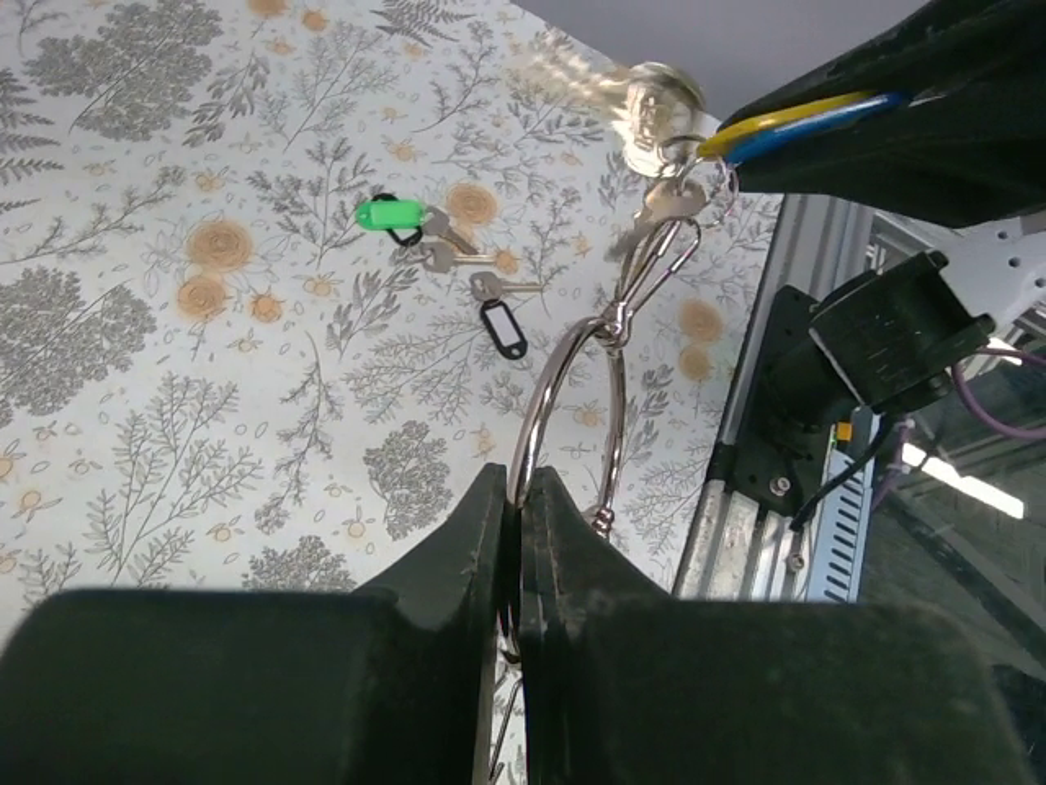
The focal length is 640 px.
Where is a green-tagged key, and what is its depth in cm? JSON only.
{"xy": [401, 213], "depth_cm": 45.8}
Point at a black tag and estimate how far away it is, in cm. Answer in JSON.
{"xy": [502, 327], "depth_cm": 45.0}
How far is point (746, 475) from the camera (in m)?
0.45
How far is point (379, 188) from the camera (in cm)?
47.0
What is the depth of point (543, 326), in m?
0.46
